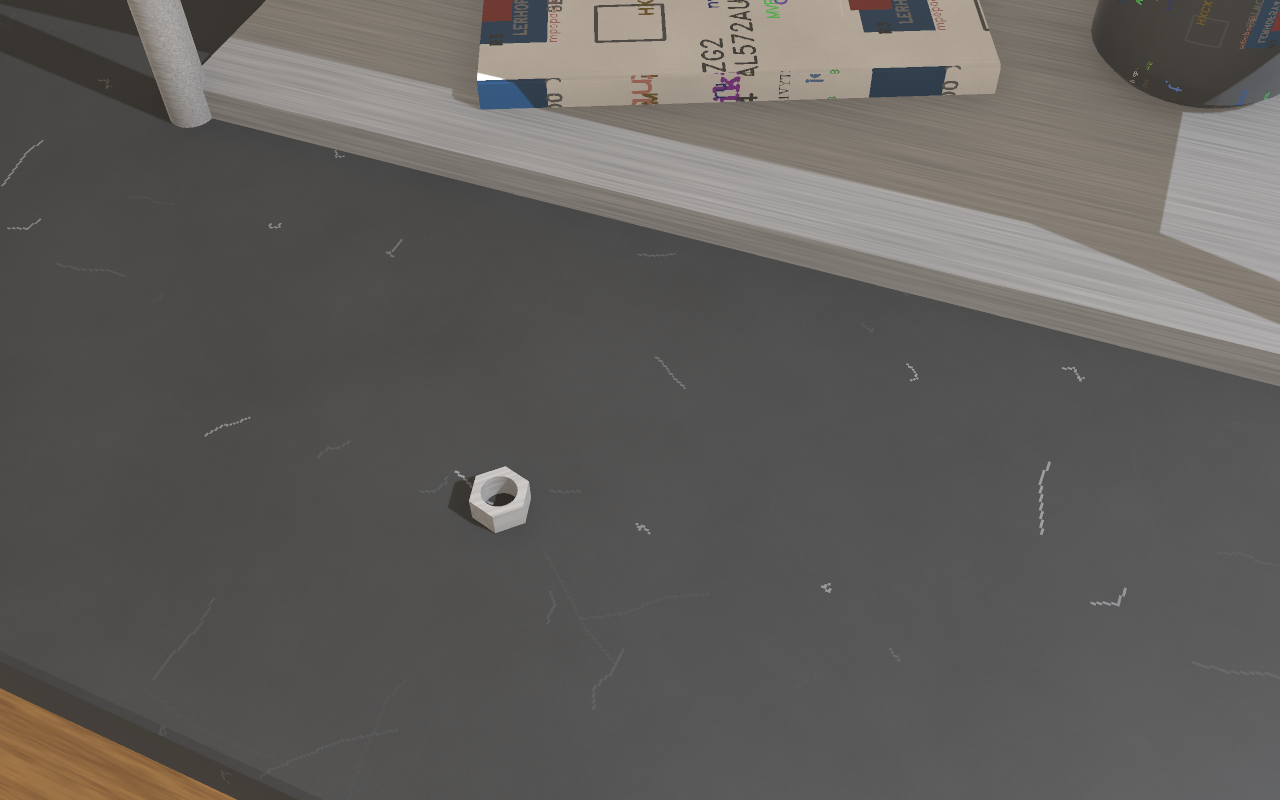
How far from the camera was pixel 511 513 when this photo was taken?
380 millimetres

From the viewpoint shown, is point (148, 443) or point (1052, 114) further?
point (1052, 114)

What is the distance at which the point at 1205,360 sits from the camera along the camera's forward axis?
0.419 m

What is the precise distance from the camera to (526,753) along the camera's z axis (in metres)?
0.340

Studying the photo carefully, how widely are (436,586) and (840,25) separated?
27.0 centimetres

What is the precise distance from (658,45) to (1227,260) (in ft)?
0.708

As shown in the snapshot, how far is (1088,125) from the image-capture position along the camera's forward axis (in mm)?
479

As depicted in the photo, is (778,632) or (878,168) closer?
(778,632)

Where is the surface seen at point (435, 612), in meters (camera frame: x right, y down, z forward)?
(-0.057, 0.060, 0.368)

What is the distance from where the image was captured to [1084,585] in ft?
1.213

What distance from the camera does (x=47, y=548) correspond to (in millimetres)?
383

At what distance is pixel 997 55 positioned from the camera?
1.595 feet

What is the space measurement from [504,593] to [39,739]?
3.204 ft

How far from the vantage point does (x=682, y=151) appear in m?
0.473

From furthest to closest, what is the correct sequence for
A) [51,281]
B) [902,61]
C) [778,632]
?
[902,61]
[51,281]
[778,632]

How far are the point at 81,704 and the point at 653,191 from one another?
0.802 ft

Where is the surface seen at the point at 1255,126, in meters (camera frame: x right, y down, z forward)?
(0.224, -0.100, 0.477)

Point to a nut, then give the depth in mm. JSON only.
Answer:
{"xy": [497, 486], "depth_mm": 391}
